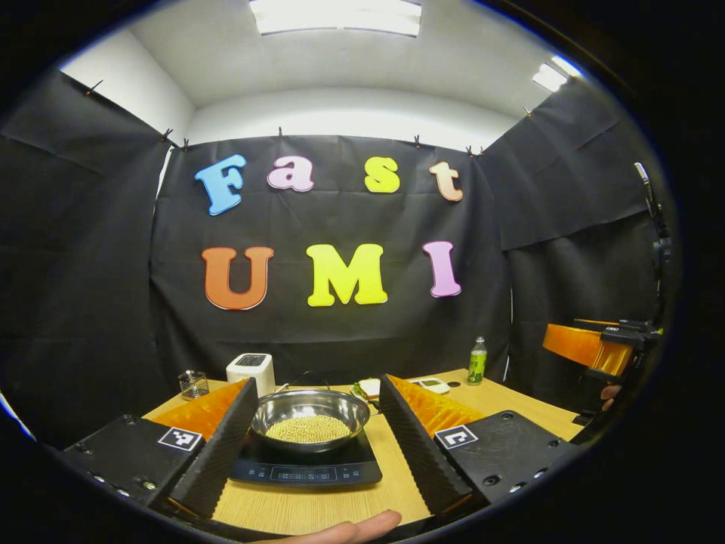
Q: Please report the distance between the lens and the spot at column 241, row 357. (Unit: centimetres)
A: 66.9 centimetres
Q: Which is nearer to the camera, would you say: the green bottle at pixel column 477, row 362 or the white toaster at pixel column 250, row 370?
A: the white toaster
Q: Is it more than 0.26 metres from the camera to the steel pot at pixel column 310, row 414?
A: yep
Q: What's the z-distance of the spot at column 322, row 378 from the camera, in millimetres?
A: 893 millimetres
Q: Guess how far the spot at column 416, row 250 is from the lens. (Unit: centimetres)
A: 111.9 centimetres
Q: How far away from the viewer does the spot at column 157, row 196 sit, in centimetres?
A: 80.9 centimetres
